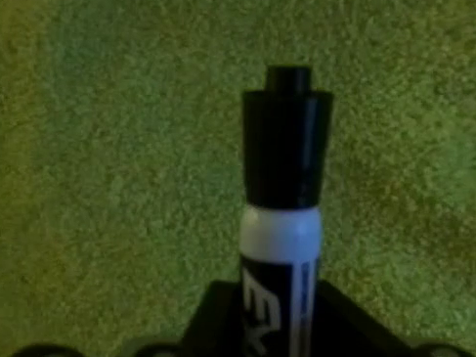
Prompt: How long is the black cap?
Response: 1.1in

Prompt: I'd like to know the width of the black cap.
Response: 0.6in

